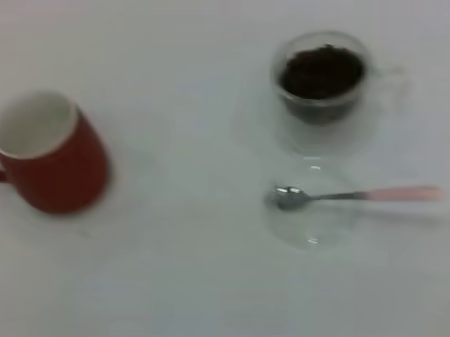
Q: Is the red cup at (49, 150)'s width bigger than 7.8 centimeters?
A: Yes.
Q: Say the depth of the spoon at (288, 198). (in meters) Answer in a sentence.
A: The z-distance from the camera to the spoon at (288, 198) is 0.565 meters.
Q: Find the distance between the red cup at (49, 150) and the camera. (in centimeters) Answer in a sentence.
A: In this image, the depth of the red cup at (49, 150) is roughly 52.9 centimeters.
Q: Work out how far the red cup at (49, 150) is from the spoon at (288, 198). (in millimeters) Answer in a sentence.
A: Measured in 3D, the distance from the red cup at (49, 150) to the spoon at (288, 198) is 207 millimeters.
